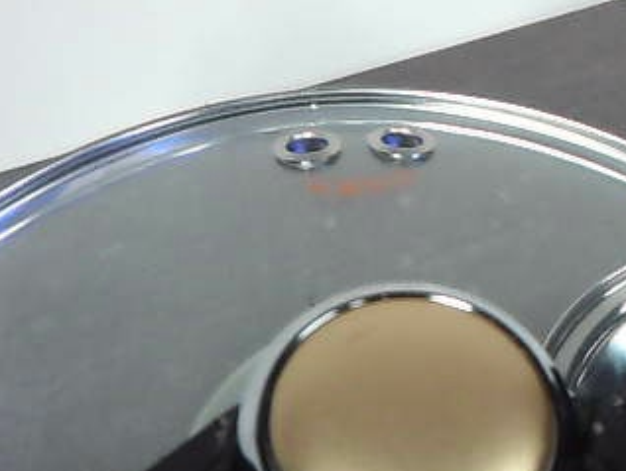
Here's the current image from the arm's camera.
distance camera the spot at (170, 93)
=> 87 cm
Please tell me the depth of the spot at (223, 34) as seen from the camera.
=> 84 cm
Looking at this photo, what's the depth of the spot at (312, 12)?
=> 84 cm
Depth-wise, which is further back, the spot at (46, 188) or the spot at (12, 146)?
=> The spot at (12, 146)
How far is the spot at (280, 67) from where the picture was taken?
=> 87 cm
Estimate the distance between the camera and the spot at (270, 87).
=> 88 cm
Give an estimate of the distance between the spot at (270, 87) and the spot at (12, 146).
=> 25 cm
